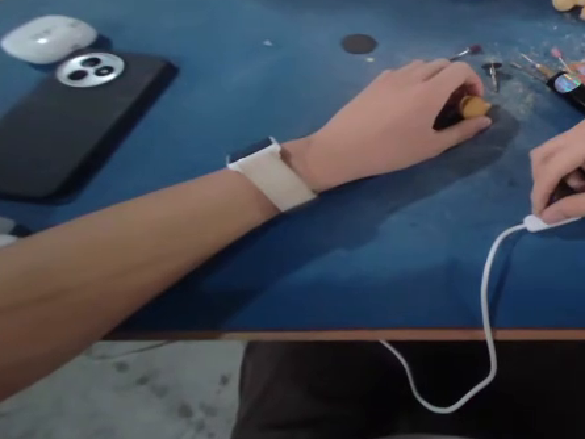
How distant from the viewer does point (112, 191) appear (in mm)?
374

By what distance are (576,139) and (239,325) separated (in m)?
0.26

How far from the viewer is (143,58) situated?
0.41 meters

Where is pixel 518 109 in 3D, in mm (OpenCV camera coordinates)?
(175, -115, 298)

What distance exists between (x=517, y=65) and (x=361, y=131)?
17.8 centimetres

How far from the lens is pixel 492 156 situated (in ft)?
0.97

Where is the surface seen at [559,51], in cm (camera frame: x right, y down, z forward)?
(23.0, -20.0, 29.9)

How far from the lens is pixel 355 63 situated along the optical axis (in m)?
0.36

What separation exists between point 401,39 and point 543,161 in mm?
221

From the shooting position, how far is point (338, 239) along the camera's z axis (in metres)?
0.31

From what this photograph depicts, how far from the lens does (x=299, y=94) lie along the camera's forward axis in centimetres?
36.0

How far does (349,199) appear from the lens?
32.0cm

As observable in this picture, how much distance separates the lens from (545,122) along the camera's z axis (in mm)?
288

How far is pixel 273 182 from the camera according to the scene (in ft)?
0.90

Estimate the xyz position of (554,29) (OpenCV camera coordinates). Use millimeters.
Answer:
(235, -240, 309)
